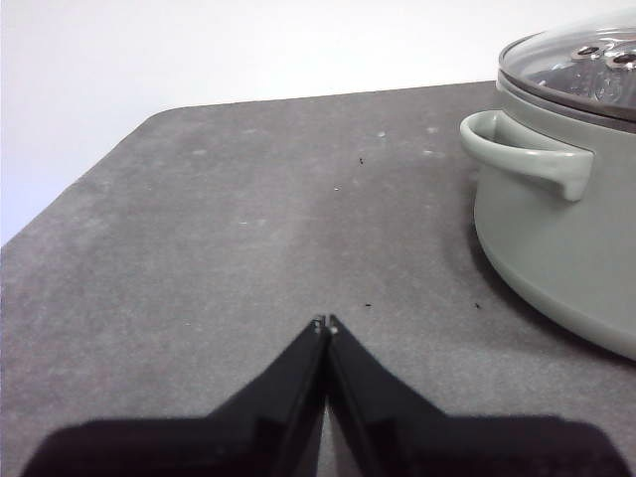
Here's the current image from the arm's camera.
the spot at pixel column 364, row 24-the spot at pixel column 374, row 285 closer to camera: The spot at pixel column 374, row 285
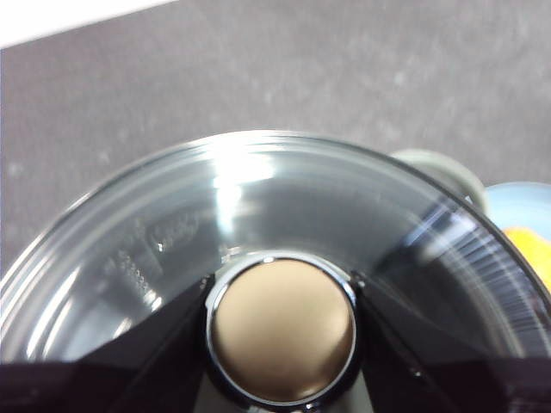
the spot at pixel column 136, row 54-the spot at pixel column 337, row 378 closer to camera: The spot at pixel column 337, row 378
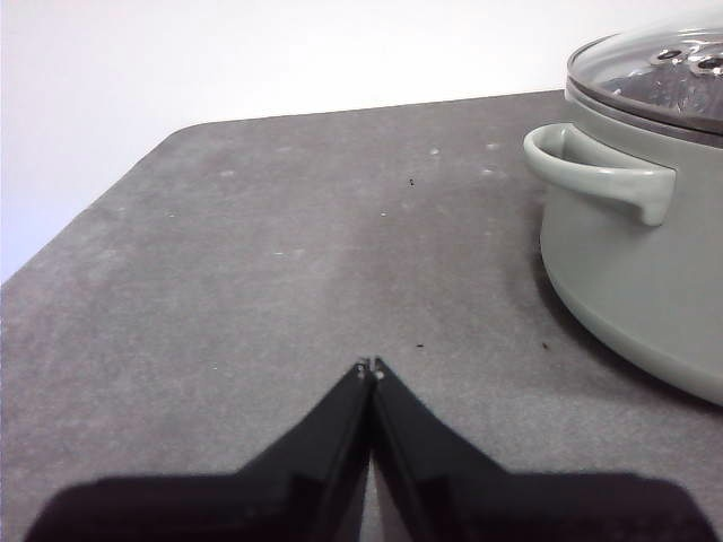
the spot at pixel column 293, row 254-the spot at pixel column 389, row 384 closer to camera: The spot at pixel column 389, row 384
